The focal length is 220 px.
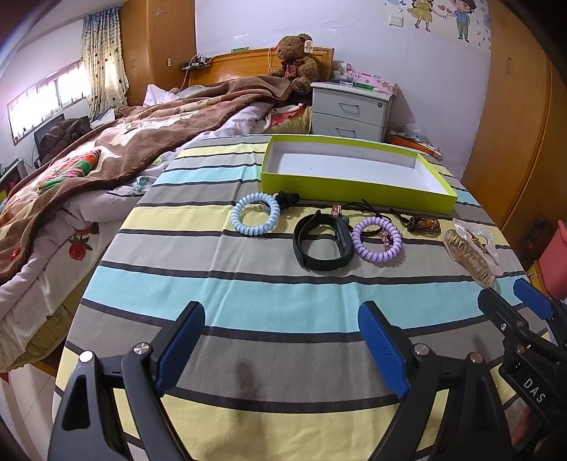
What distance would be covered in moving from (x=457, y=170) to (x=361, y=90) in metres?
0.920

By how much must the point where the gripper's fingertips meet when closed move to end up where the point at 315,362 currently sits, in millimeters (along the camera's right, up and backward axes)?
(24, -46, -2)

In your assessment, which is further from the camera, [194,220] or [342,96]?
[342,96]

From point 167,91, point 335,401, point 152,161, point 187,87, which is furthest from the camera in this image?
point 187,87

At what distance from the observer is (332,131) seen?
1021mm

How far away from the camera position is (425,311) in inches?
6.09

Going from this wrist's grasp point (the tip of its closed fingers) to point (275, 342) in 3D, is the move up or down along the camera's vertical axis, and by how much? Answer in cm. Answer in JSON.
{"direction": "down", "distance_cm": 3.4}

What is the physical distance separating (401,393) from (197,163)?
397mm

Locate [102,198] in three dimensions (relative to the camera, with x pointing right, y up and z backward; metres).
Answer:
(-0.417, 0.108, -0.378)

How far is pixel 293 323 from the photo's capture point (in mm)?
154

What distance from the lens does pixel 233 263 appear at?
19.3 cm

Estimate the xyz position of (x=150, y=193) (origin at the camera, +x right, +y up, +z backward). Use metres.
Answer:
(-0.196, 0.077, -0.280)

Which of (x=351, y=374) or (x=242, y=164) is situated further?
(x=242, y=164)

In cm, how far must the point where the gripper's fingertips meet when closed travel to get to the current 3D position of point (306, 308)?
4.1

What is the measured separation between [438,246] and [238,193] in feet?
0.845

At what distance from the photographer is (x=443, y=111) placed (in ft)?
2.984

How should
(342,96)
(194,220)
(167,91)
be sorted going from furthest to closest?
(167,91)
(342,96)
(194,220)

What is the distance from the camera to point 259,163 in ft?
1.084

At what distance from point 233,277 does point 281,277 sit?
0.041 meters

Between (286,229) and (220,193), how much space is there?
0.358ft

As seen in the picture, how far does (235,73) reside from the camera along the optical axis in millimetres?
1409

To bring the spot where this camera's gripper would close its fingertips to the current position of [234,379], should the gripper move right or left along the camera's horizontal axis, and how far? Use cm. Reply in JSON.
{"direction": "left", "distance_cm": 3.0}

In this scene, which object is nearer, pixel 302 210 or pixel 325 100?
pixel 302 210

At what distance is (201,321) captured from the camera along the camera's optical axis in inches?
4.32

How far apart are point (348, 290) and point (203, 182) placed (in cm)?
24.4

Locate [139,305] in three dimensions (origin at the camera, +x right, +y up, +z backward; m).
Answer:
(-0.124, -0.054, -0.157)

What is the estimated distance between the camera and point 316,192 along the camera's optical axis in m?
0.251
